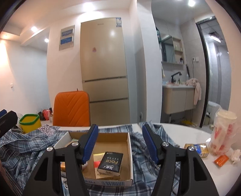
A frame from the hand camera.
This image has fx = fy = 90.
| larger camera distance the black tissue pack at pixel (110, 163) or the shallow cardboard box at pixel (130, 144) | shallow cardboard box |
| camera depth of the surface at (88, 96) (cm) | 48 |
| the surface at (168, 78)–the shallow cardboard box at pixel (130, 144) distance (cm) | 171 |
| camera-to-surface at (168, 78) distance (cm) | 157 |
